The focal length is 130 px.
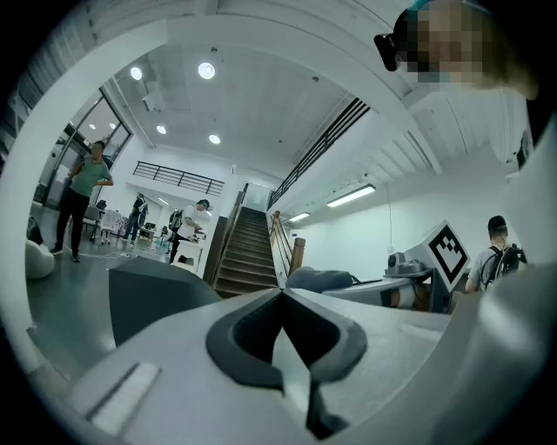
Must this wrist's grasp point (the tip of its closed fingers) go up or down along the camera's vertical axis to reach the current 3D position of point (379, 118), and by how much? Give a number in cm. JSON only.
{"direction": "up", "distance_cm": 123.6}

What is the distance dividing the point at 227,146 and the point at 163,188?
3819 mm

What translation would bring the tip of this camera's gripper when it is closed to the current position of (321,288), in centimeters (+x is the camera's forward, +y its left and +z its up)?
(4.0, -4.3, -2.7)

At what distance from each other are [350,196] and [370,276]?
155.6cm

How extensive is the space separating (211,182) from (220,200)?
189.72 inches

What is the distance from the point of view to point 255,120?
4504 millimetres

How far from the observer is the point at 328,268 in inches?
125.76

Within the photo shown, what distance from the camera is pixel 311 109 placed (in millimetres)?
3732

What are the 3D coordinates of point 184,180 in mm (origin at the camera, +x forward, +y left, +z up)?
(5408, 4684, 2109)

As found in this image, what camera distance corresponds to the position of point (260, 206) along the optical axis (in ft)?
23.739

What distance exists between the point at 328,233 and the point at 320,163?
6.353 ft

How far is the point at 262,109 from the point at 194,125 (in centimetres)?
341.5

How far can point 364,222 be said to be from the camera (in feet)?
8.206

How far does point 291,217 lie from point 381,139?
13.169 ft

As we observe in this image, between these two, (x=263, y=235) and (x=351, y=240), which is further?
(x=263, y=235)

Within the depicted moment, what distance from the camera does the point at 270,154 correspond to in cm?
638.6

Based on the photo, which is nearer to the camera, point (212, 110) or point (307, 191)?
point (307, 191)

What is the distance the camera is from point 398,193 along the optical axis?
73.45 inches

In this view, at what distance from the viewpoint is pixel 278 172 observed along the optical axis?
6.833m

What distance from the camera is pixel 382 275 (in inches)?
73.08

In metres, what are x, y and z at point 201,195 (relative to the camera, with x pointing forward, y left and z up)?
(5.586, 3.709, 1.340)

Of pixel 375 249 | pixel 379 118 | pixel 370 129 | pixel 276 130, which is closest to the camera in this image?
pixel 379 118

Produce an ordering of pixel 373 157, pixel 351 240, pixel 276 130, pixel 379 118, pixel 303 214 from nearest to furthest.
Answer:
pixel 379 118, pixel 373 157, pixel 351 240, pixel 303 214, pixel 276 130

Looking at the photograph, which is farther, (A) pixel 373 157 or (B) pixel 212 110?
(B) pixel 212 110

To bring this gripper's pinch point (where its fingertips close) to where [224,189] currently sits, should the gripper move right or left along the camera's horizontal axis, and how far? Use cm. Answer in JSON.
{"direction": "left", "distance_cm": 93.3}

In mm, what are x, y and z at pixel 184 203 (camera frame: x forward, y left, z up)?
(5928, 5008, 1029)

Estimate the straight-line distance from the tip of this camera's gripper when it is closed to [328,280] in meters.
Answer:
0.072
